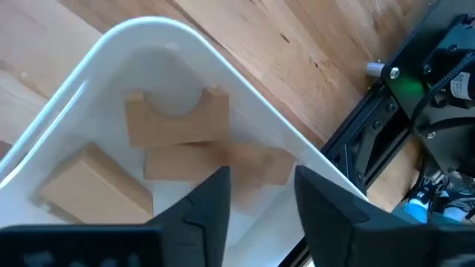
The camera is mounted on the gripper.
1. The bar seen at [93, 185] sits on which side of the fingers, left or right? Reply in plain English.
Compared with the jaws, the bar seen at [93, 185] is off to the left.
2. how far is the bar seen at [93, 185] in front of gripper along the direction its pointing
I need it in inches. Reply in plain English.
The gripper's remaining advance to be level with the bar seen at [93, 185] is 1.0 in.
